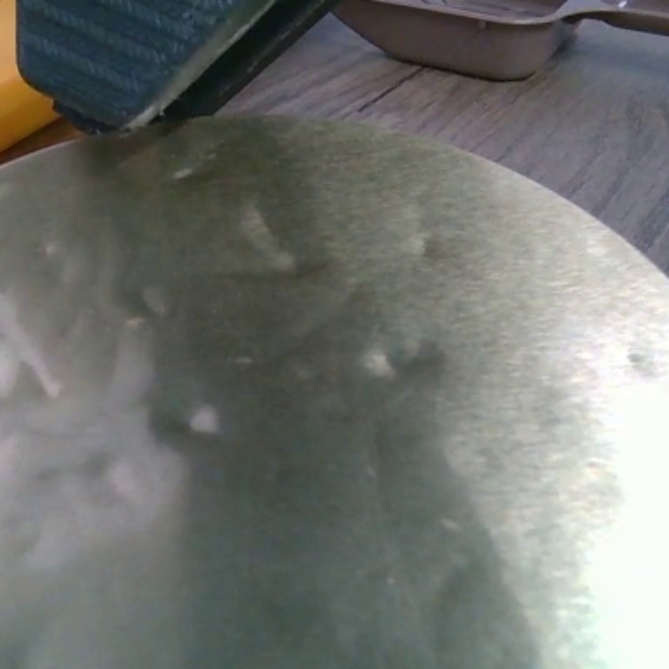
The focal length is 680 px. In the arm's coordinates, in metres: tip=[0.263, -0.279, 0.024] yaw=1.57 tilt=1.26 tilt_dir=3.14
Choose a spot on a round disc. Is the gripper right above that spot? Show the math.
Round disc: pixel (240, 437)
Going straight down, the gripper lands at: (248, 594)
Gap right in the image: about 0.000 m
Gap up in the image: about -0.015 m, ignoring height (the point only appears above the landing spot because of the viewpoint)
Image right, in the arm's axes = (cos(yaw), sin(yaw)) = (cos(1.57), sin(1.57)) = (0.001, 1.000)
Image up, in the arm's axes = (-sin(yaw), cos(yaw)) = (-1.000, 0.001)
Move = gap right * image right + gap up * image up = 0.000 * (0.001, 1.000) + (-0.015) * (-1.000, 0.001) = (0.015, 0.000) m
Target = tip + move = (0.263, -0.279) + (0.015, 0.000) = (0.278, -0.279) m
Distance to move = sqrt(0.015^2 + 0.000^2) = 0.015 m
Lined up (within 0.02 m)? 0.015 < 0.02, so yes
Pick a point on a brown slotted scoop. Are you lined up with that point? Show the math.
Brown slotted scoop: pixel (532, 2)
Going straight down, the gripper lands at: (248, 594)
Gap right in the image: about 0.128 m
Gap up in the image: about 0.270 m
Image right, in the arm's axes = (cos(yaw), sin(yaw)) = (cos(1.57), sin(1.57)) = (0.001, 1.000)
Image up, in the arm's axes = (-sin(yaw), cos(yaw)) = (-1.000, 0.001)
Move = gap right * image right + gap up * image up = 0.128 * (0.001, 1.000) + 0.270 * (-1.000, 0.001) = (-0.270, 0.128) m
Target = tip + move = (0.263, -0.279) + (-0.270, 0.128) = (-0.007, -0.151) m
Distance to move = sqrt((-0.270)^2 + 0.128^2) = 0.299 m
Lined up (within 0.02 m)? 0.299 >= 0.02, so no
